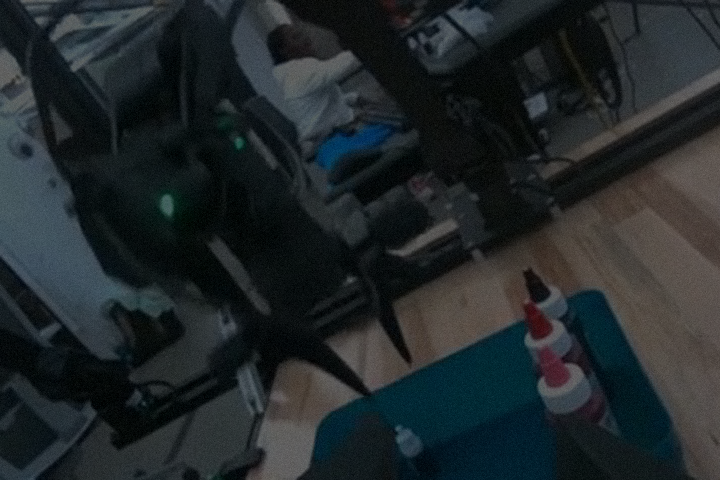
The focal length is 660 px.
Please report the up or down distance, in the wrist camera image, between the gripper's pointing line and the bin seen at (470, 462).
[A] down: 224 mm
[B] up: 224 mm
A
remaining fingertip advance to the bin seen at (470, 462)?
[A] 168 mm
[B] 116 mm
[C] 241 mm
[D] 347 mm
D
